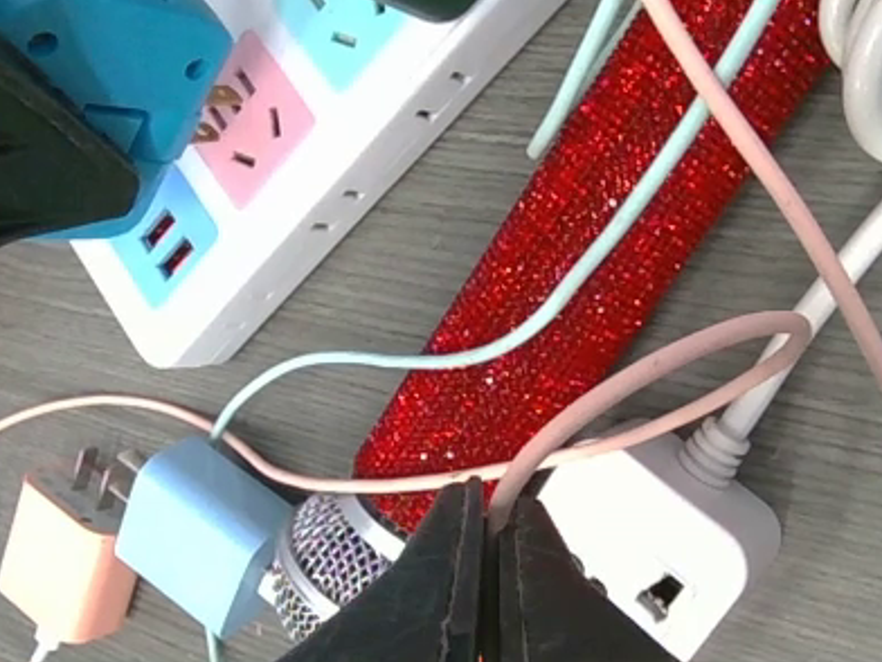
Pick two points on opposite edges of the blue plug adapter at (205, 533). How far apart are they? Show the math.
Actual size ≈ 4.2 cm
Edge pixels: (160, 590), (253, 474)
Size in the image = √((253 − 160)² + (590 − 474)²) = 149 px
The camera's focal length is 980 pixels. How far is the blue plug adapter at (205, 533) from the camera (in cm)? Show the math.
Depth = focal length × actual size / size in the image = 980 × 4.2 / 149 = 27.6 cm
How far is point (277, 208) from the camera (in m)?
0.249
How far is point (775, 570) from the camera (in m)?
0.231
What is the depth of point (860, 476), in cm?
22.0
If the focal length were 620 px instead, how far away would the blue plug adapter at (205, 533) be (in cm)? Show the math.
Depth = focal length × actual size / size in the image = 620 × 4.2 / 149 = 17.5 cm
